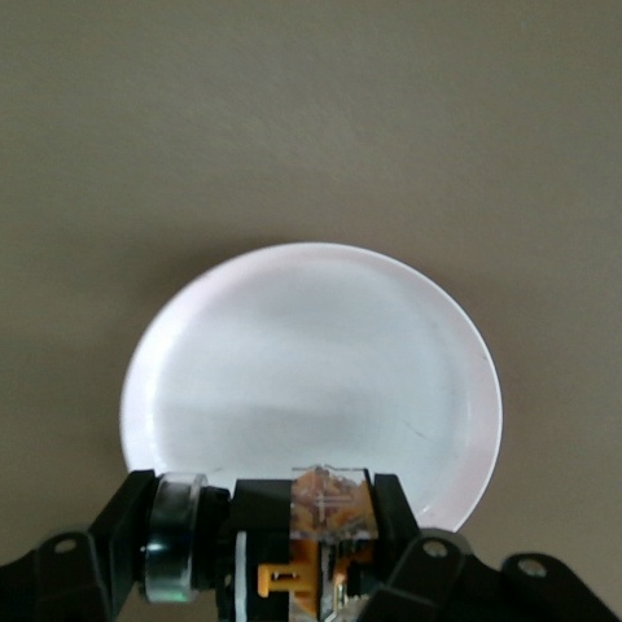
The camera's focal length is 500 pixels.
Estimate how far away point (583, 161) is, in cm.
23.3
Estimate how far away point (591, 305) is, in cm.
24.9
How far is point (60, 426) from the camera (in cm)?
26.0
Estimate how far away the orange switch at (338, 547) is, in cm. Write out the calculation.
Actual span ≈ 2.3 cm
Opposite edges: (291, 530), (371, 560)
Span in the image = √((371 − 291)² + (560 − 530)²) = 85 px
Distance = focal length × actual span / span in the image = 500 × 2.3 / 85 = 13.5 cm
